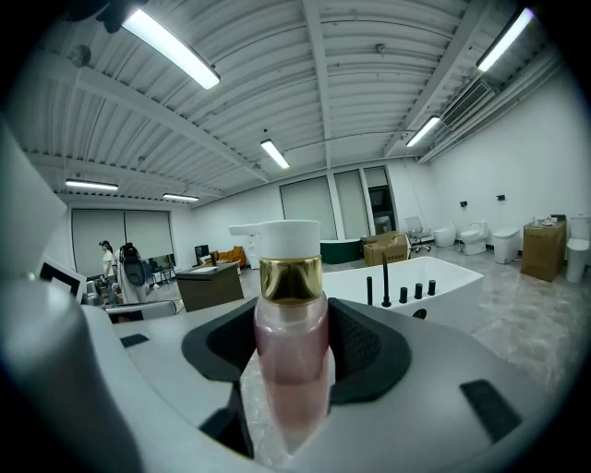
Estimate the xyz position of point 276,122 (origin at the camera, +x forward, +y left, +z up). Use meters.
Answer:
(1.926, 0.322, 1.864)

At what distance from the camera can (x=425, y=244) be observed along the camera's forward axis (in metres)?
3.126

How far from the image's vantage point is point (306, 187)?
165.92 inches

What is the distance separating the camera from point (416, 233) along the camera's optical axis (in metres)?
2.979

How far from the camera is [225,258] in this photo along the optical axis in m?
4.672

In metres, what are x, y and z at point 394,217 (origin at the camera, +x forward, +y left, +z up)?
(3.671, -2.956, 0.537)

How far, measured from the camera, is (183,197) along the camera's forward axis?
3333mm

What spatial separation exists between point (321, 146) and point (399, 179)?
255.4 centimetres

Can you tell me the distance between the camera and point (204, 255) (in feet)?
16.054

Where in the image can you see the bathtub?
[434,286]

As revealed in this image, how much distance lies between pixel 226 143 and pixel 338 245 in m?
3.274

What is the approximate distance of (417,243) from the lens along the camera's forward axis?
310.2 cm

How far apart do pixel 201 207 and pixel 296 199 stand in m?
4.000

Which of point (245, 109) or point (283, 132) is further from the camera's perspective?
point (283, 132)

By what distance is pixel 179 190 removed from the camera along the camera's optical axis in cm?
348.8

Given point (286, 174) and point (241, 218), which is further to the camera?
point (241, 218)

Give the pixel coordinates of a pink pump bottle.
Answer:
(290, 356)

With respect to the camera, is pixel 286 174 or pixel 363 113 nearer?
pixel 363 113

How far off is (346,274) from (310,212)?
10.243 ft
